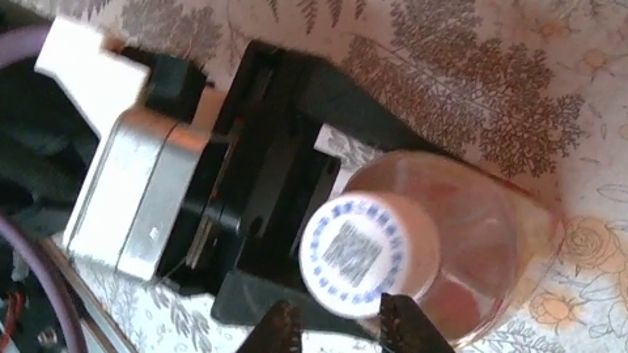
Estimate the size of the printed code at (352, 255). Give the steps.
Physical size ~ 1.1 cm
Edges: (332, 241), (369, 267)
Size in the image = sqrt((369 - 332)**2 + (267 - 241)**2) = 45 px
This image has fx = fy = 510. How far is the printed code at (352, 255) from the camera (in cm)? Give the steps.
Depth = focal length * physical size / size in the image = 510 * 1.1 / 45 = 12.5 cm
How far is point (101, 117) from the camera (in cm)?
13.4
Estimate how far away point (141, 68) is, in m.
0.13
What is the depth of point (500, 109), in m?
0.29
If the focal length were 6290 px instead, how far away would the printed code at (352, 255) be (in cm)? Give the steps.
Depth = focal length * physical size / size in the image = 6290 * 1.1 / 45 = 153.8 cm
